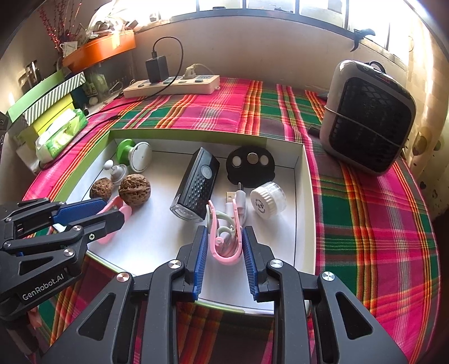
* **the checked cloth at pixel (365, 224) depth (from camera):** 133 mm.
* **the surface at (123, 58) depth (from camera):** 379 mm.
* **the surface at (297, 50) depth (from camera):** 309 mm.
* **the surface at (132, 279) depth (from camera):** 64 mm.
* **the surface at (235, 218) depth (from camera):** 124 mm.
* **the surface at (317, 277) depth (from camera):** 67 mm.
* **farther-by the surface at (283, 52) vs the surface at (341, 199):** 174 mm.
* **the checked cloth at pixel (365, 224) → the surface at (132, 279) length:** 203 mm.
